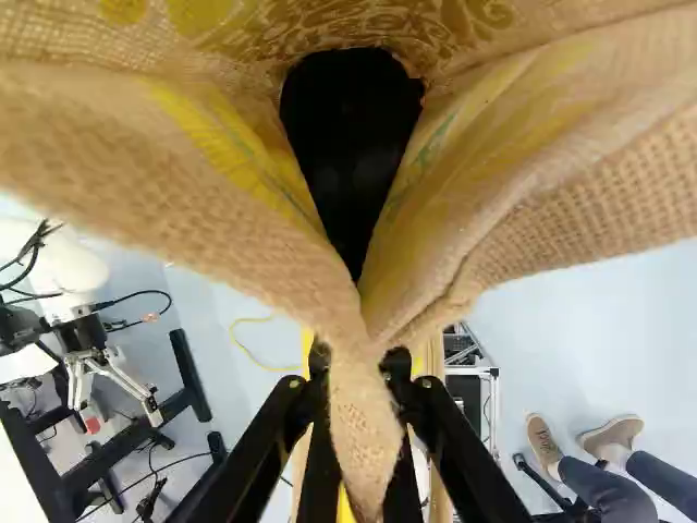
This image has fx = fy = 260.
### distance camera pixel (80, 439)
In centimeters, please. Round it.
187 cm

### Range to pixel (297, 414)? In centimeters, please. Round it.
12 cm

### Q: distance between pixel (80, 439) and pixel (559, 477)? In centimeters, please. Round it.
310 cm

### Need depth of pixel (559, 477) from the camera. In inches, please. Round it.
44 in

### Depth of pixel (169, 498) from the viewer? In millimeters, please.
1781 mm

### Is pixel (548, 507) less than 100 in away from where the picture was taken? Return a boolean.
true

